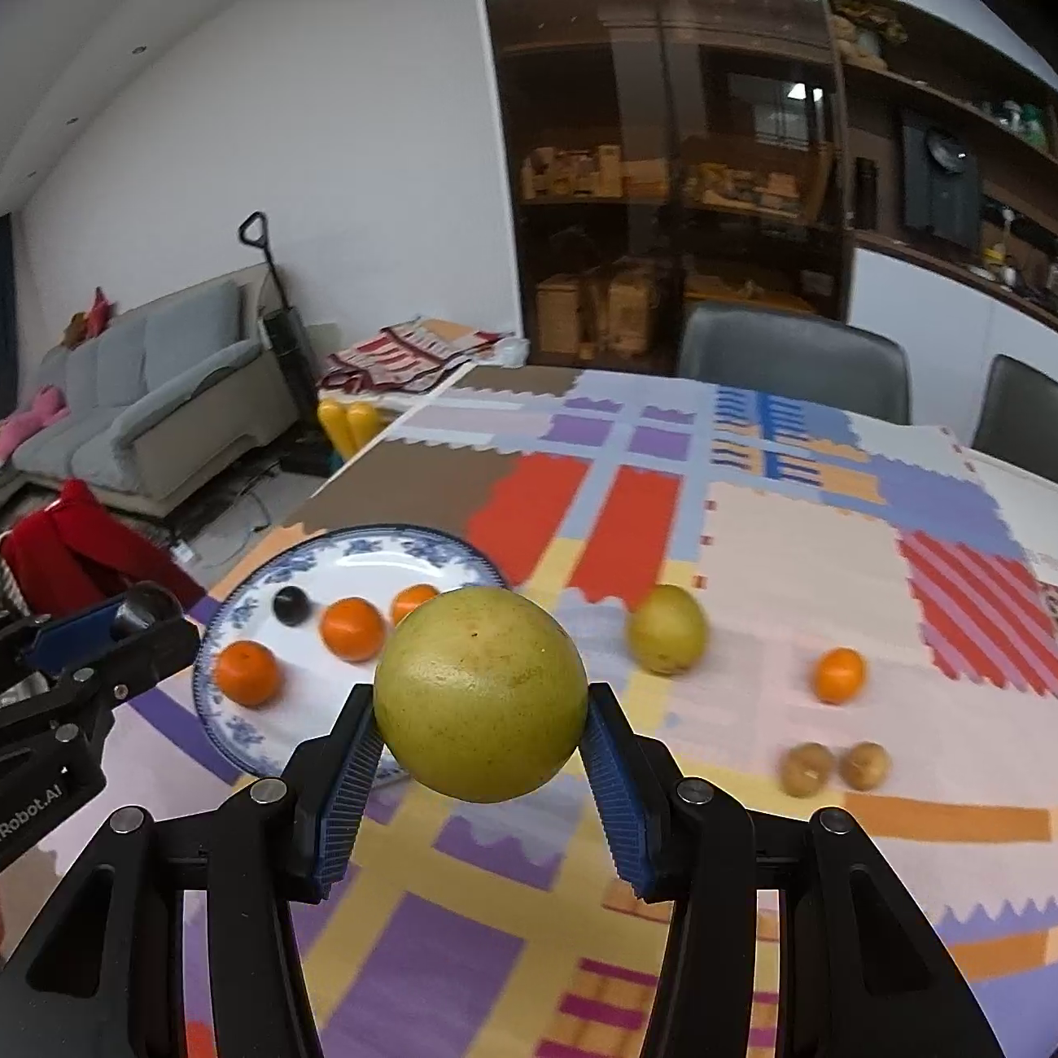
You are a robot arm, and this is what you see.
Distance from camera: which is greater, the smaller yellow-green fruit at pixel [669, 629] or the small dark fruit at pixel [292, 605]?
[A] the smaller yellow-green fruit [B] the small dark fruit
[B]

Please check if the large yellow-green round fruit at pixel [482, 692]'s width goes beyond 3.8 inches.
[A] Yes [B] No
[B]

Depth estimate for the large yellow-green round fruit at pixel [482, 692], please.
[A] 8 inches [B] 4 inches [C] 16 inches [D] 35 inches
[B]

